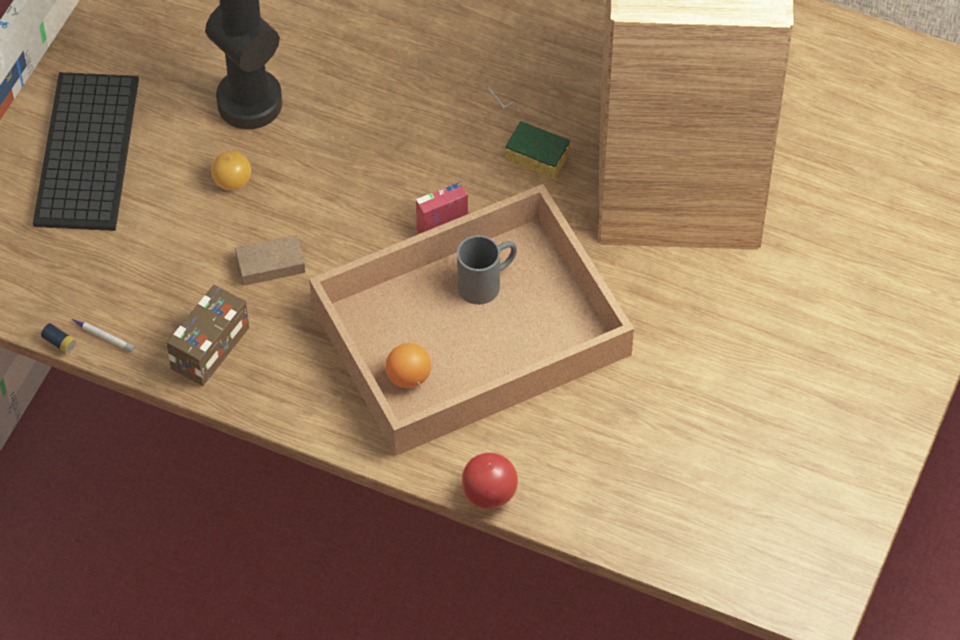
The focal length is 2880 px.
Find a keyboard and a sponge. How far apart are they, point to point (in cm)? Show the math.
Keyboard: pixel (86, 151), depth ≈ 458.5 cm
Sponge: pixel (537, 149), depth ≈ 455.7 cm
Difference across the image ≈ 71.9 cm
Depth difference = 458.5 - 455.7 = 2.8 cm
Straight-line distance = √(difference across the image² + depth difference²) = √(71.9² + 2.8²) = 72.0 cm
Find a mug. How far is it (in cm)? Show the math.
Pixel: (481, 268)
Edge pixels: (476, 304), (489, 238)
Size in pixels = √((489 - 476)² + (304 - 238)²) = 67 px
Actual size ≈ 10.6 cm
Distance = focal length · actual size / size in pixels = 2880 · 10.6 / 67 = 455.6 cm
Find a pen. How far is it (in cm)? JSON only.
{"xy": [105, 335], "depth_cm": 439.8}
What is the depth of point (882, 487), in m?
4.264
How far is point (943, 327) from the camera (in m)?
4.419
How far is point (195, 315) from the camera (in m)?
4.340
